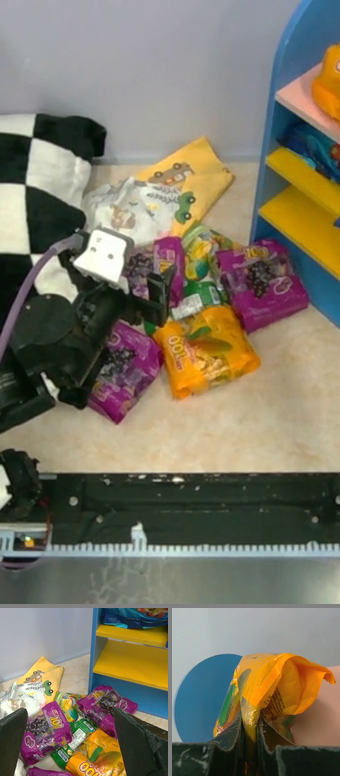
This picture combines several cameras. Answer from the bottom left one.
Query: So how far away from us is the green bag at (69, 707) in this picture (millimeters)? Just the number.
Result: 536
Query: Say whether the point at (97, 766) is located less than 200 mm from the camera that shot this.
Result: no
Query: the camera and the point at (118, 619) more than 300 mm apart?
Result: yes
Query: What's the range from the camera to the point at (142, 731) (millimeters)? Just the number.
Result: 93
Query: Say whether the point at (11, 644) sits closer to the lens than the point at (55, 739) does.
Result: no
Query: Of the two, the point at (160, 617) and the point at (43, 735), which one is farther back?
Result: point at (43, 735)
